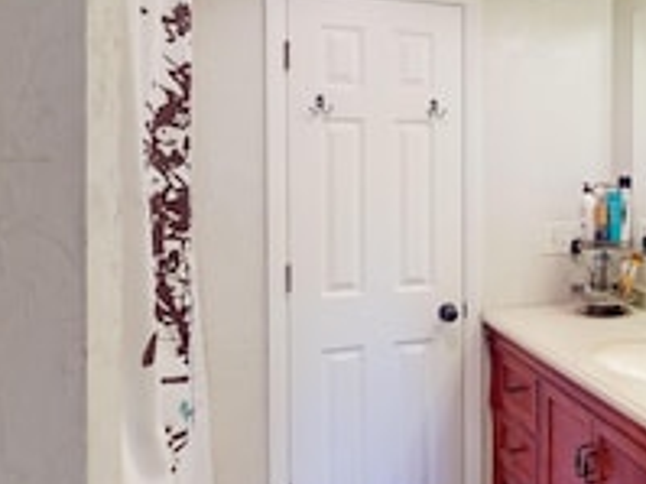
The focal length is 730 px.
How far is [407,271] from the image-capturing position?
2421mm

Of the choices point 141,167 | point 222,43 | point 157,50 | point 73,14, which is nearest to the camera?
point 73,14

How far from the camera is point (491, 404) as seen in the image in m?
2.45

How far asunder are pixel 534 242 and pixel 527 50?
26.3 inches

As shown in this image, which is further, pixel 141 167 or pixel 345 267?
pixel 345 267

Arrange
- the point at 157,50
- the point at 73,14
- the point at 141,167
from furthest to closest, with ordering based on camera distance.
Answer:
the point at 157,50
the point at 141,167
the point at 73,14

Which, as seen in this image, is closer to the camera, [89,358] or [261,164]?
[89,358]

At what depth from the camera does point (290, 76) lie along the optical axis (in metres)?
2.30

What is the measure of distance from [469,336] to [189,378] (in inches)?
40.9

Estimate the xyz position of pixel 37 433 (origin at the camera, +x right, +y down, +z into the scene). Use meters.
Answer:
(-0.16, 0.11, 0.53)

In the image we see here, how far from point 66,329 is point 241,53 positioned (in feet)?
6.11

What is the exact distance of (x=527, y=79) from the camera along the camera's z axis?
2388 mm

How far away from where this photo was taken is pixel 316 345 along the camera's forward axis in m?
2.42

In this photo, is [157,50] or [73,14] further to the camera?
[157,50]

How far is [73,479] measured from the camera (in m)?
0.53

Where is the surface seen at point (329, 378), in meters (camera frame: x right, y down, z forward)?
(0.06, 0.42, 2.44)

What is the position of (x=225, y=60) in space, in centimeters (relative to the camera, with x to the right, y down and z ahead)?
(-25, -54, 228)

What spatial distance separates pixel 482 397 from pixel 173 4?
1.59 m

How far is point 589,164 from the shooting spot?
8.03ft

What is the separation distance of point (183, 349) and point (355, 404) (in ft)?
3.17

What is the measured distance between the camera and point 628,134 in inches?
92.5

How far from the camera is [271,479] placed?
2432 millimetres

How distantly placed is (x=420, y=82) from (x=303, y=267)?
0.69 m
